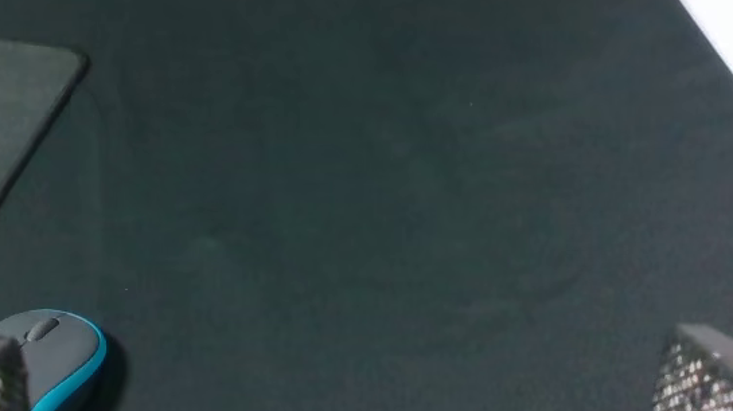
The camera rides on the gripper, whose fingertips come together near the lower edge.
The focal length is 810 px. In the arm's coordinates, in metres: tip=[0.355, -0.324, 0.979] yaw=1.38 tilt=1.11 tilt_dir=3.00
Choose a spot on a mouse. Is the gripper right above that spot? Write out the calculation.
Mouse: pixel (63, 348)
Where the gripper would land: below the picture
Gap right in the picture: about -0.139 m
Gap up in the picture: about 0.137 m
Picture right, in the arm's axes = (cos(yaw), sin(yaw)) = (cos(1.38), sin(1.38)) = (0.190, 0.982)
Picture up, in the arm's axes = (-sin(yaw), cos(yaw)) = (-0.982, 0.190)
Move = gap right * picture right + gap up * picture up = -0.139 * (0.190, 0.982) + 0.137 * (-0.982, 0.190) = (-0.161, -0.110) m
Goal = tip + move = (0.355, -0.324) + (-0.161, -0.110) = (0.194, -0.434) m
Length of the move = sqrt((-0.161)^2 + (-0.110)^2) = 0.195 m
Lined up (within 0.02 m)? 0.195 >= 0.02, so no
